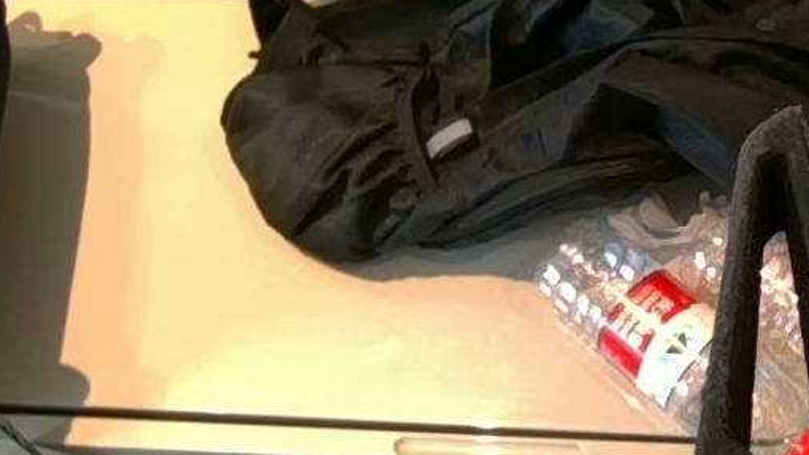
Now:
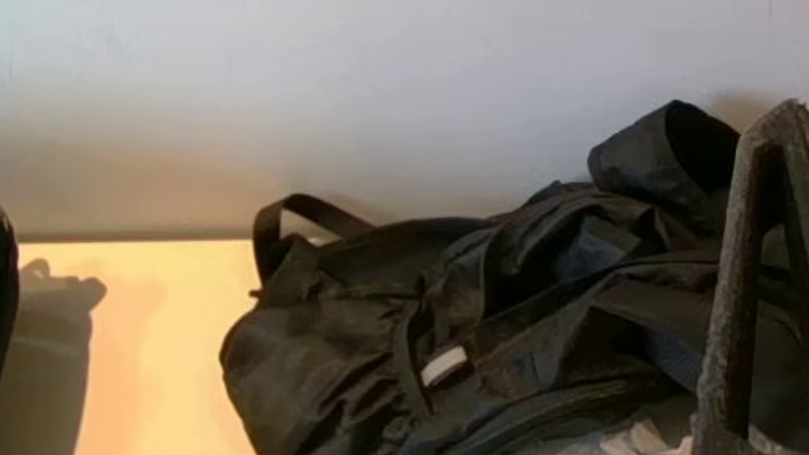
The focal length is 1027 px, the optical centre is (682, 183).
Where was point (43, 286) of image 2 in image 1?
[36, 40]
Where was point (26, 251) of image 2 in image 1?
[13, 3]
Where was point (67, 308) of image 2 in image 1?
[62, 64]
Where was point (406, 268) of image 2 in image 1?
[410, 34]
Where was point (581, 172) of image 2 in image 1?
out of view
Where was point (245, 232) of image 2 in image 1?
out of view
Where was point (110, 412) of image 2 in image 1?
[115, 171]
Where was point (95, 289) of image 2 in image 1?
[90, 45]
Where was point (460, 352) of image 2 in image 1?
[466, 124]
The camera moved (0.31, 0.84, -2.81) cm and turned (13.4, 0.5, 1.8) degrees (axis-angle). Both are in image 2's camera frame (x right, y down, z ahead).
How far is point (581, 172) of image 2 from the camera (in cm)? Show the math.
In image 1: out of view, so can't triangulate
Estimated depth ~ 82.2 cm
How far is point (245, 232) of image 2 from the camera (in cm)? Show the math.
In image 1: out of view, so can't triangulate
Estimated depth ~ 89.9 cm
